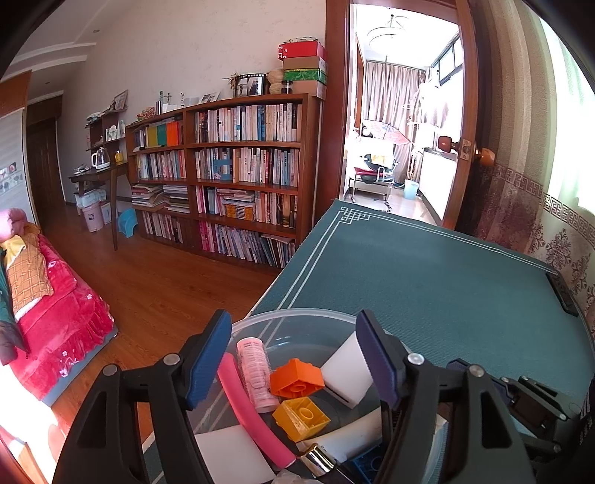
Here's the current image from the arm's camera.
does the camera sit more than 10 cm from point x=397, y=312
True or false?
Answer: True.
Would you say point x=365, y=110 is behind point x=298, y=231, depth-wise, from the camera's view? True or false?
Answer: True.
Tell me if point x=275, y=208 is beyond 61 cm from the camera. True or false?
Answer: True.
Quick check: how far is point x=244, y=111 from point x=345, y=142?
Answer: 59.7 cm.
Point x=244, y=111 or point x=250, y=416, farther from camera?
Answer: Point x=244, y=111.
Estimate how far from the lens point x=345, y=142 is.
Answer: 115.7 cm.
